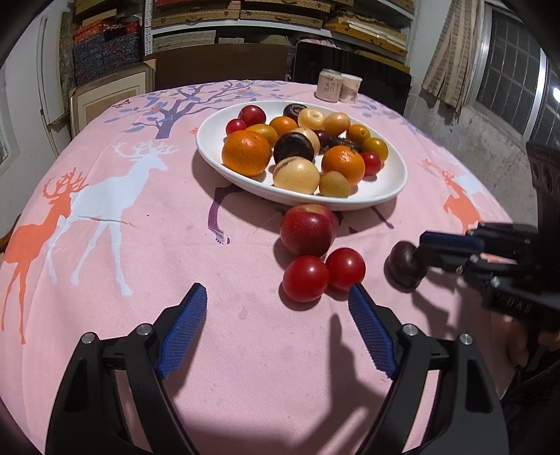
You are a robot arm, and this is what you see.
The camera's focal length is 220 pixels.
Pushing the white plate at (389, 182) from its left side in the image, would it travel toward the middle or the edge of the photo? the edge
To slide the white plate at (389, 182) to the nearest side edge of the photo, which way should it move, left or right? right
